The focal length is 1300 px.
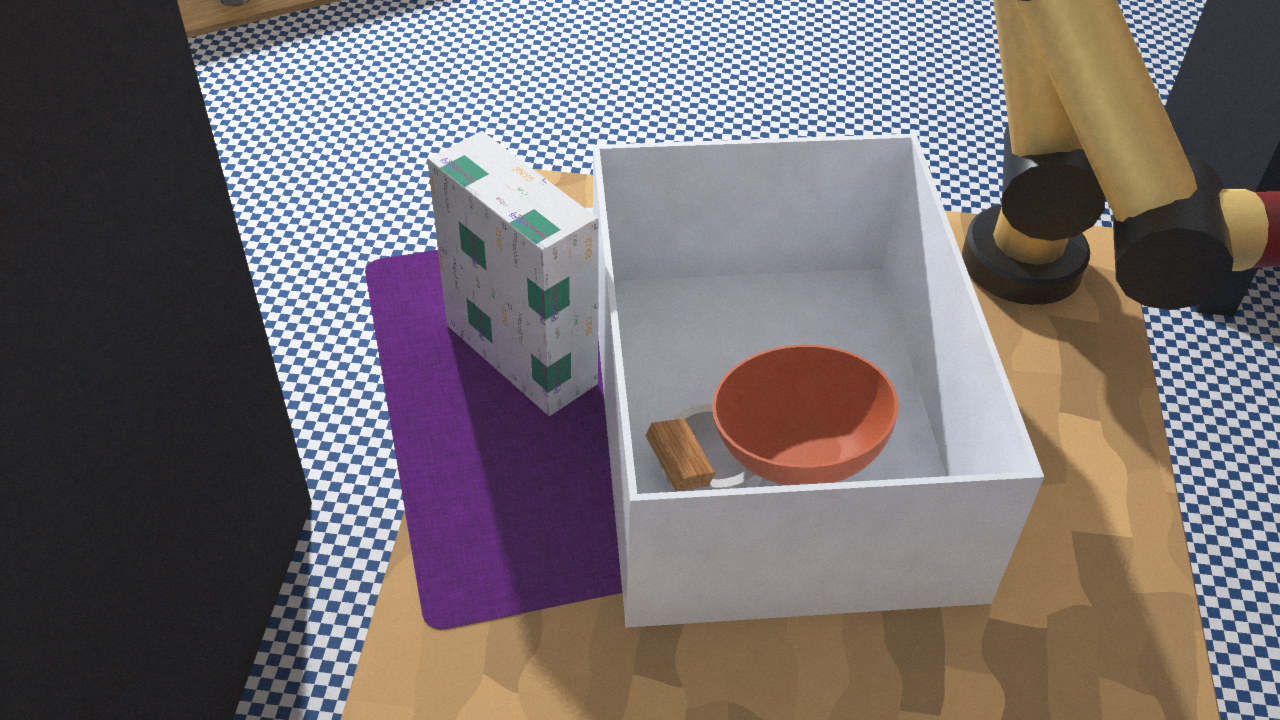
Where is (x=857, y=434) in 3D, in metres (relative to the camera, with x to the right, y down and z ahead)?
(0.188, 0.064, 1.125)

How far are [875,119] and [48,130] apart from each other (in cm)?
185.5

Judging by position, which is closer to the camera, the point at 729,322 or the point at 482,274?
the point at 482,274

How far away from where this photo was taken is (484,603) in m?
1.054

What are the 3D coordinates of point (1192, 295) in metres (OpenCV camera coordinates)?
(0.476, -0.056, 1.125)

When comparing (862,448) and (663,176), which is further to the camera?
(663,176)

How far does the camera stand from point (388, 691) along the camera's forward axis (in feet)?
3.283

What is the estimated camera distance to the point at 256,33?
9.226ft

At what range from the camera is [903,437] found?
3.869ft

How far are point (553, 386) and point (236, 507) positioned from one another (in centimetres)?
68.6

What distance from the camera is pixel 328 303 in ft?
7.439

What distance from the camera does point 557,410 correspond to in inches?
46.94

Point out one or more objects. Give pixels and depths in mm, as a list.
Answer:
- block [680,454]: 1096 mm
- bowl [805,413]: 1156 mm

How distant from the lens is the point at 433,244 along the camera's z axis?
2376 millimetres

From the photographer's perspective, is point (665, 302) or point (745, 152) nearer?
point (745, 152)

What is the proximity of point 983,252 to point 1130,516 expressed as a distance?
12.17 inches

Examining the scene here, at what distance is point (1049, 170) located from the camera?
119.1 cm

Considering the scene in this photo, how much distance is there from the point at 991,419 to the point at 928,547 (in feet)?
0.382
